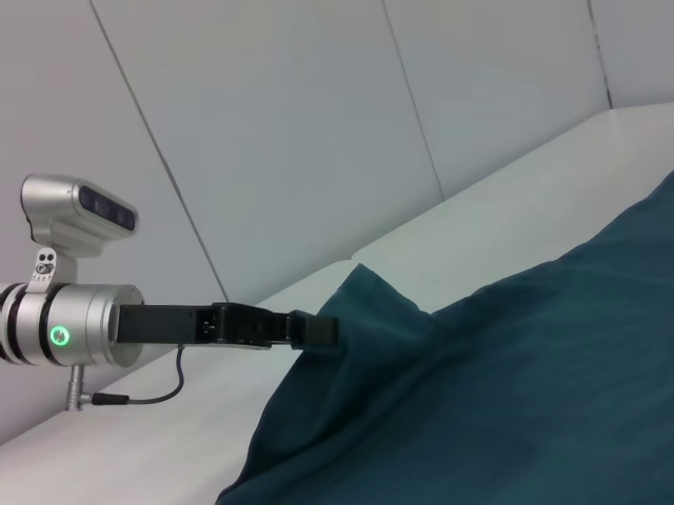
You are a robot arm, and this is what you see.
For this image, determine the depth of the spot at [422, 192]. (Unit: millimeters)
1029 millimeters

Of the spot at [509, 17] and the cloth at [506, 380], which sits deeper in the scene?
the spot at [509, 17]

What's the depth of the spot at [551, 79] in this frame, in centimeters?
111.3 centimeters

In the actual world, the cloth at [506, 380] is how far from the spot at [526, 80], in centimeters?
74.6 centimeters

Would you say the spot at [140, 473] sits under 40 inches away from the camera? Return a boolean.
true

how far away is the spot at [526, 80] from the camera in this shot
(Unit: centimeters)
109.0 centimeters

